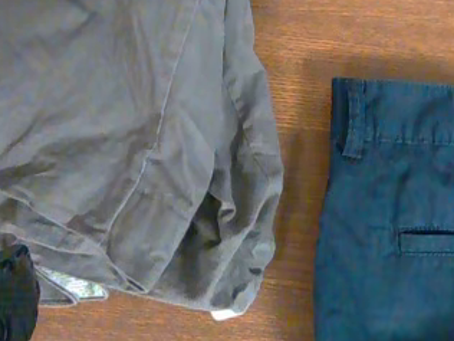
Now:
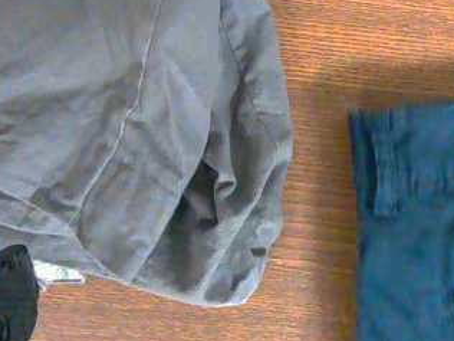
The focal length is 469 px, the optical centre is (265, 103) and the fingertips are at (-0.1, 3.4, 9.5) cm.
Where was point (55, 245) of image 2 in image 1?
[86, 263]
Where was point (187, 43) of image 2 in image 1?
[196, 98]
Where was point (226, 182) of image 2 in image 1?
[227, 209]
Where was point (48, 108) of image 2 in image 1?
[83, 150]
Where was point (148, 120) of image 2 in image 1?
[165, 158]
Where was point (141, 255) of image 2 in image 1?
[159, 267]
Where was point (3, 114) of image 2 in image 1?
[47, 155]
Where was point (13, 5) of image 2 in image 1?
[57, 68]
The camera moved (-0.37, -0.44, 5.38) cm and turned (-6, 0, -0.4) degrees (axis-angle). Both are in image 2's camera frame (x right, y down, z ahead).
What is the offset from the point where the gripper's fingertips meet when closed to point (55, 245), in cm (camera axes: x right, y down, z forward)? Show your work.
In image 1: (86, 263)
Lens distortion: small
Without the rotation = (86, 263) rotated by (6, 0, 0.4) degrees = (90, 209)
Parallax in y = 209 - 245 = -36 px
Pixels from centre = 209 - 103 = 106 px
Depth = (focal length * move down - pixels from centre * move ahead) / parallax = (469 * (-0.44) - 106 * 5.38) / (-36) = (-206.36 - 570.28) / (-36) = -776.64 / (-36) = 21.6 cm
Right of the camera = (x - centre x) * depth / focal length = (55 - 265) * 21.6 / 469 = -9.7 cm
Down from the camera = (y - centre y) * depth / focal length = (245 - 103) * 21.6 / 469 = 6.5 cm
Offset = (right, down, depth) - fingertips = (-9.7, 6.5, 21.6) - (-0.1, 3.4, 9.5) = (-9.6, 3.1, 12.1) cm
Would the fingertips close on that exact spot? no
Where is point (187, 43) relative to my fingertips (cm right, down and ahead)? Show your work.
In image 1: (196, 98)
Lens distortion: small
Without the rotation = (196, 98) rotated by (6, 0, 0.4) degrees = (196, 48)
Parallax in x = 196 - 187 = 9 px, too small to triangulate
Depth by eye: about 20.8 cm
Right of the camera = (x - centre x) * depth / focal length = (187 - 265) * 20.8 / 469 = -3.5 cm
Down from the camera = (y - centre y) * depth / focal length = (43 - 103) * 20.8 / 469 = -2.7 cm
Offset = (right, down, depth) - fingertips = (-3.5, -2.7, 20.8) - (-0.1, 3.4, 9.5) = (-3.4, -6.1, 11.3) cm
Would the fingertips close on that exact spot? no
